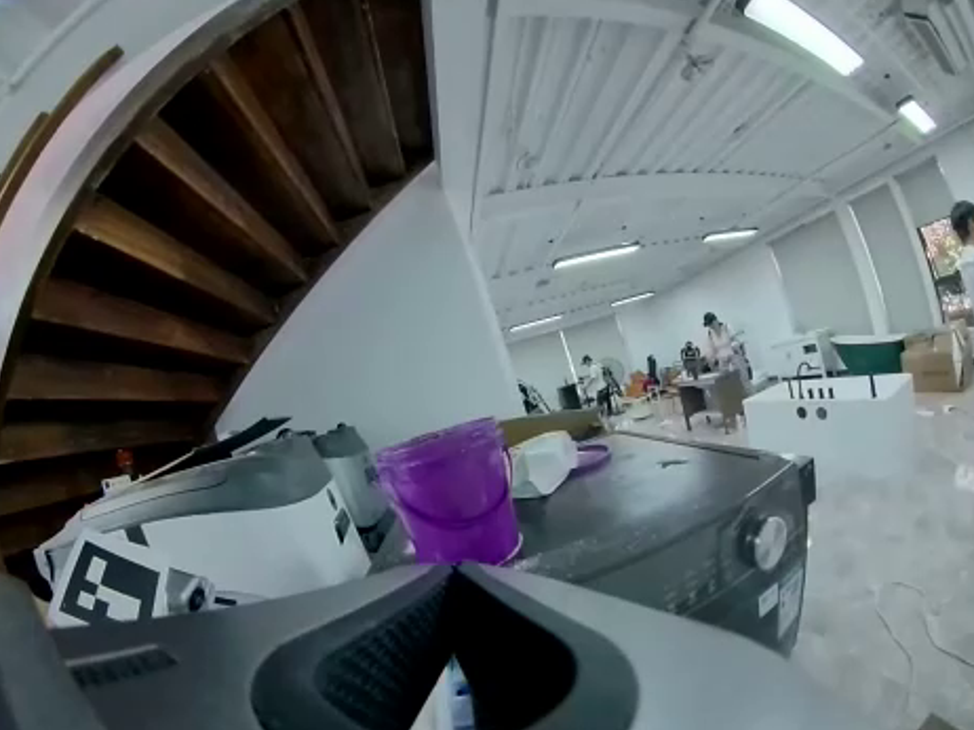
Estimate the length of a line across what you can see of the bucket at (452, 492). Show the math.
Real size ≈ 13.4 cm
Opposite edges: (398, 515), (509, 487)
Size in the image = √((509 - 398)² + (515 - 487)²) = 114 px
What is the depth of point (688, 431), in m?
3.703
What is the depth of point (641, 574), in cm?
27.5
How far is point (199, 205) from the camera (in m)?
0.769
